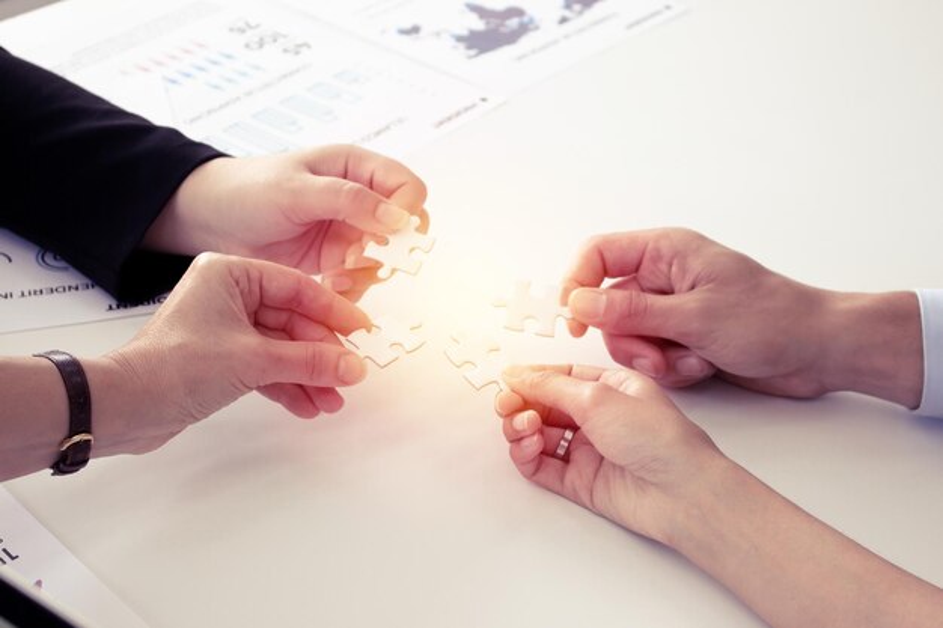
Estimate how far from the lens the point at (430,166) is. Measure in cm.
about 101.7 centimetres
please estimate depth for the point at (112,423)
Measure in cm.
about 75.8 centimetres
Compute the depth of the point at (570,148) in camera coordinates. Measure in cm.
about 103.7 centimetres
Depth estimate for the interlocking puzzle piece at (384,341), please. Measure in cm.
about 83.9 centimetres
